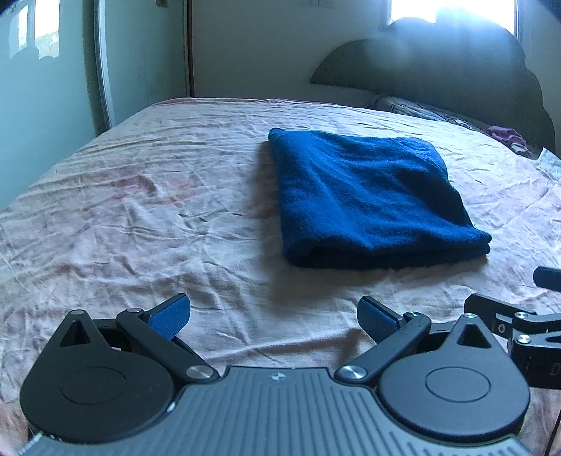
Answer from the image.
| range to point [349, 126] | 50.5 cm. |
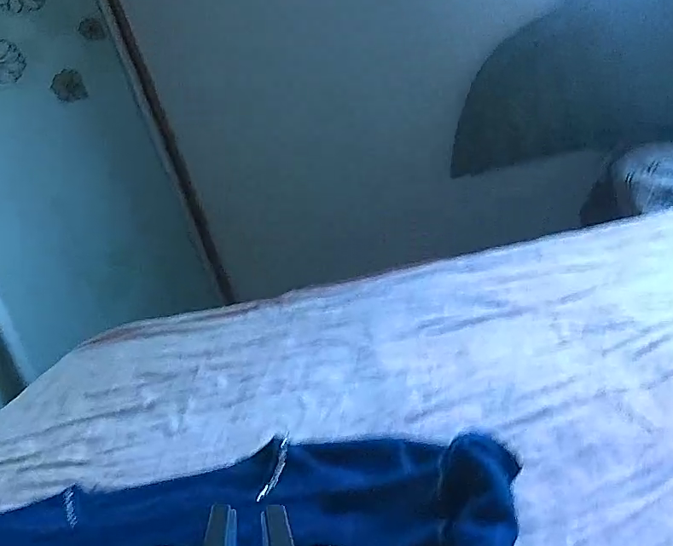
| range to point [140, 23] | 168.4 cm. |
